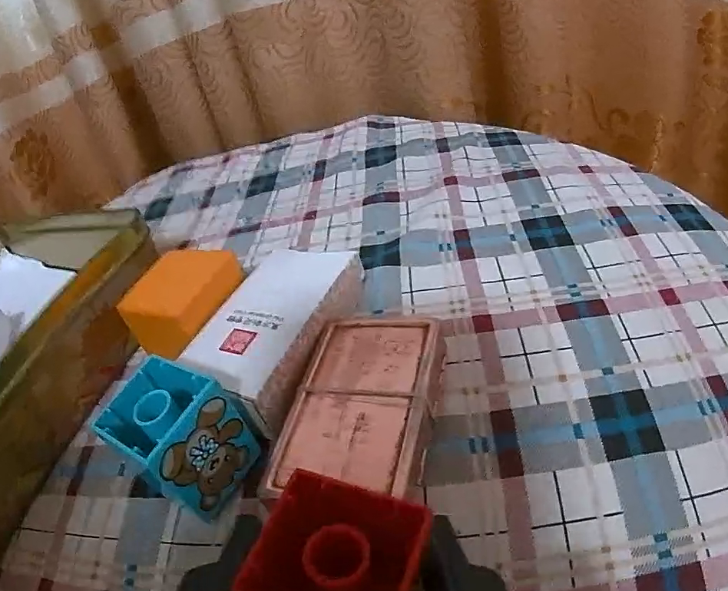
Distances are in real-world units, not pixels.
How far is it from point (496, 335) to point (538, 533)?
3.05 inches

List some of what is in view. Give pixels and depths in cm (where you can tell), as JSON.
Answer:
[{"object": "pink box", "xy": [365, 400], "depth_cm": 13.8}, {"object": "red block", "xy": [334, 569]}, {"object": "counter", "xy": [603, 354], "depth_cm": 15.3}, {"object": "white box", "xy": [284, 323], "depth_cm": 16.0}, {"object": "orange block", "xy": [180, 304], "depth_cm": 16.6}, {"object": "bear block", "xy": [180, 442], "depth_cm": 11.4}]

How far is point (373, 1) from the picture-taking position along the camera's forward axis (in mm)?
329

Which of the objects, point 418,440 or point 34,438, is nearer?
point 418,440

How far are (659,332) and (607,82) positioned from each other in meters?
0.401

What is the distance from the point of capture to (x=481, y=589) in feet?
0.249

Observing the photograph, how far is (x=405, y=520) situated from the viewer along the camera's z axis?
0.298ft

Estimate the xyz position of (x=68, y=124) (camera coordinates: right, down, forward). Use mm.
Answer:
(-336, -225, 457)

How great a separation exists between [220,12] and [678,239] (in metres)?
0.374

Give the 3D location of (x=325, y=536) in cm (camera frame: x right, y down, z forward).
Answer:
(-0.8, 4.9, 8.7)

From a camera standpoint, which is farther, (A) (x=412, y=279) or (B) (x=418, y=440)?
(A) (x=412, y=279)

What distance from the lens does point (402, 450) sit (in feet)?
0.405

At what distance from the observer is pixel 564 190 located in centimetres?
23.4

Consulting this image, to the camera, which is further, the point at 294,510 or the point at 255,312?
the point at 255,312

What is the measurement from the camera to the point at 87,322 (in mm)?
179

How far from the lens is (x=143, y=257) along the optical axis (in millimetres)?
210

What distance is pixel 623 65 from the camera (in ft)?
1.324

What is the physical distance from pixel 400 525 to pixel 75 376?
0.158 m
